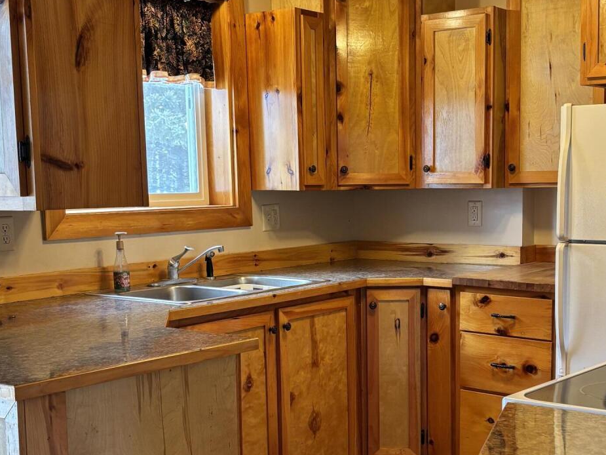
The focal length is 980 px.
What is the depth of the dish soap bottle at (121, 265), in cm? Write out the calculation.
Edges: (121, 232), (121, 292)
Actual size: about 23.2 cm
Size in the image = 292 - 232 = 60 px
Depth = focal length * actual size / size in the image = 980 * 23.2 / 60 = 378.9 cm
